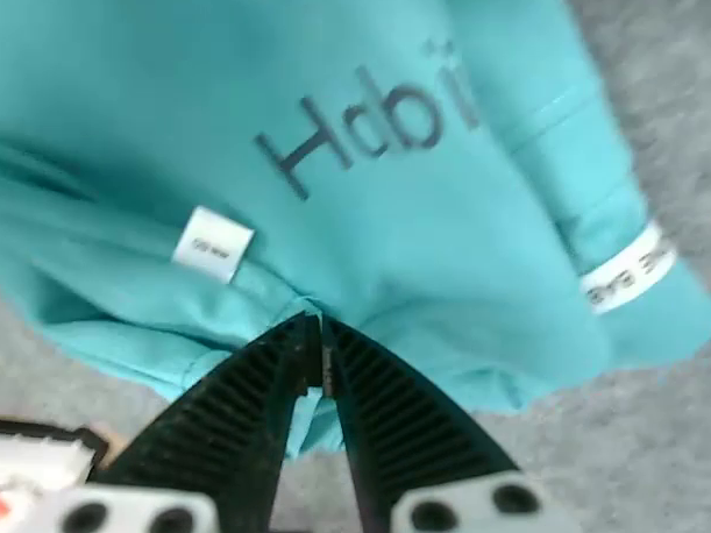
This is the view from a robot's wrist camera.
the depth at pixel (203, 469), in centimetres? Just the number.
8.5
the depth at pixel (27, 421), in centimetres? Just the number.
22.8
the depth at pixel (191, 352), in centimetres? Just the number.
15.7
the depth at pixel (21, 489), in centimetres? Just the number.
23.2
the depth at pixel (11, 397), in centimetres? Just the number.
21.9
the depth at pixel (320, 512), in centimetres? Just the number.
23.9
